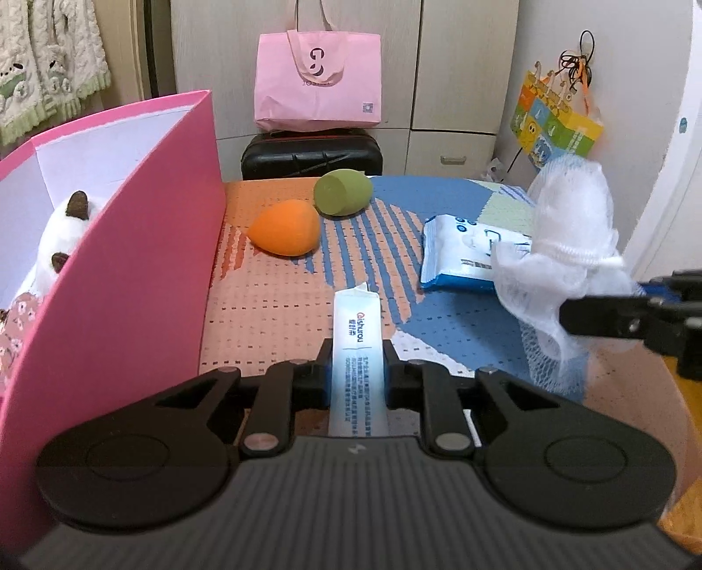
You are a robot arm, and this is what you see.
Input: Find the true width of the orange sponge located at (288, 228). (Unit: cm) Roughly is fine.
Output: ~5cm
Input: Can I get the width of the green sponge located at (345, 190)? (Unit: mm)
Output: ~50mm
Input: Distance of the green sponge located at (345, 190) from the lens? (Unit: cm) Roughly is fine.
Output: ~26cm
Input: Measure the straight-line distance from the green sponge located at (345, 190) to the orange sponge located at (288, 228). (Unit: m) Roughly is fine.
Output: ~0.07m
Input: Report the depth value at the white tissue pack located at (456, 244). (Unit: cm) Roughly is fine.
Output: ~21cm
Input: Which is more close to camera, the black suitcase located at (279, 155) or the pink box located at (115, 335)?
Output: The pink box
